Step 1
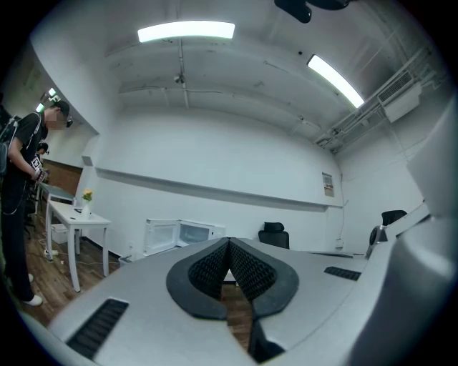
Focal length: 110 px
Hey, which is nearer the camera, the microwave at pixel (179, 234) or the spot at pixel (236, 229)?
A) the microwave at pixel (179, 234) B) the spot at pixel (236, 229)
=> A) the microwave at pixel (179, 234)
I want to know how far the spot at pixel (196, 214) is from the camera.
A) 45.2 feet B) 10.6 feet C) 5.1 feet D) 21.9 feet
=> C) 5.1 feet
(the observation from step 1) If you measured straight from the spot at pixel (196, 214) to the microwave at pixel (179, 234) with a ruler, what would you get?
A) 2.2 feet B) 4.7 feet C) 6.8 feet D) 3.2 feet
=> A) 2.2 feet
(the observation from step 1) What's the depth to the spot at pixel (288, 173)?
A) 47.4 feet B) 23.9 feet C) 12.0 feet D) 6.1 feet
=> D) 6.1 feet
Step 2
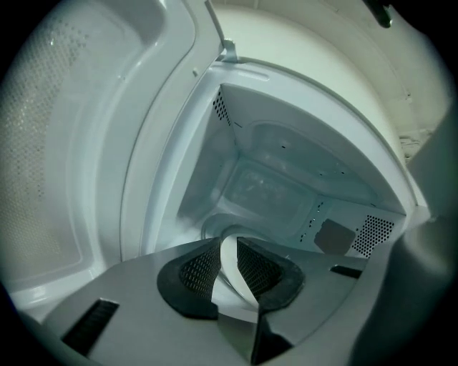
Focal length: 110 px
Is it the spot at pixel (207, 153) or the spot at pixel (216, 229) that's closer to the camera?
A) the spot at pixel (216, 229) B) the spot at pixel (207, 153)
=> B) the spot at pixel (207, 153)
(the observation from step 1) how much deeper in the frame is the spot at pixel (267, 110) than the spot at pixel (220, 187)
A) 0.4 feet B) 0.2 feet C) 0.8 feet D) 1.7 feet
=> C) 0.8 feet
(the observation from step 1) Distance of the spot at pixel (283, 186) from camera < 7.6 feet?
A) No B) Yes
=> B) Yes
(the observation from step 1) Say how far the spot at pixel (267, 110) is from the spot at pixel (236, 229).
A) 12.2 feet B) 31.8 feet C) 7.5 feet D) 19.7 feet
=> C) 7.5 feet
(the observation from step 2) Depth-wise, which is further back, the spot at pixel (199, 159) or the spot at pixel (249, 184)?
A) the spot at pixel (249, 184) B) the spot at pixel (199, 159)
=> A) the spot at pixel (249, 184)
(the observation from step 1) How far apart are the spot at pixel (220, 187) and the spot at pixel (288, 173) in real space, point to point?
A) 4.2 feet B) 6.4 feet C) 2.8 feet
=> A) 4.2 feet
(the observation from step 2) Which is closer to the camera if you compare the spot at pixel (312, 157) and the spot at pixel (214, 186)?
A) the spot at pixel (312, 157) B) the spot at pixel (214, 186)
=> A) the spot at pixel (312, 157)
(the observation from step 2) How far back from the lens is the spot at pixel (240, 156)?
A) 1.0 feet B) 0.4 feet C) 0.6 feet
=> A) 1.0 feet
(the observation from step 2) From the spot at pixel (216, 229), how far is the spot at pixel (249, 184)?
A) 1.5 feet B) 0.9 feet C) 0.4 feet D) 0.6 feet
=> D) 0.6 feet
